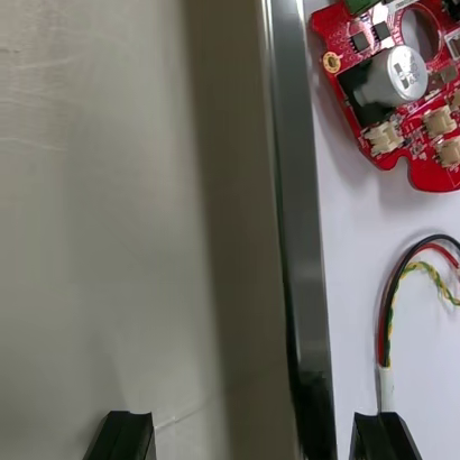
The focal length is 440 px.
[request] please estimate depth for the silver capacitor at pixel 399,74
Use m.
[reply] 0.125 metres.
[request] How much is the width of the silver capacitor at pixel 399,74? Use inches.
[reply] 0.8 inches.
